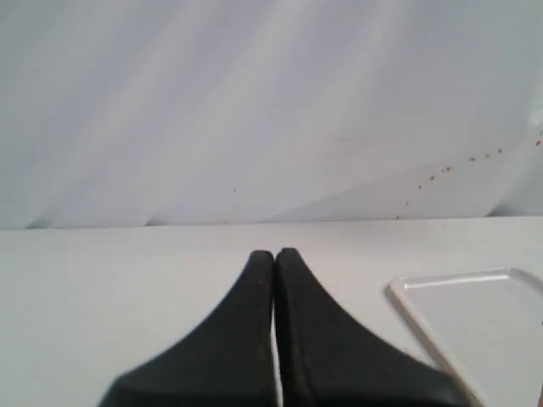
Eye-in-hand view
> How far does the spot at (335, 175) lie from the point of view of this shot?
69.2 cm
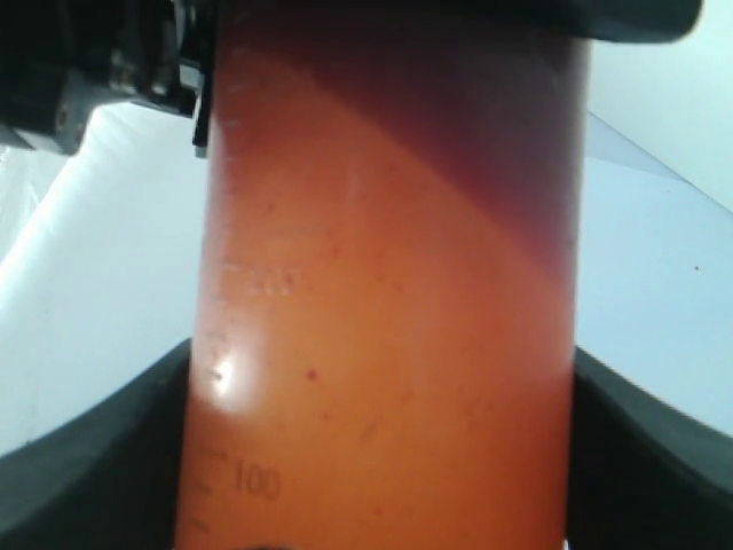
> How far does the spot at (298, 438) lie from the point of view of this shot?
8.0 cm
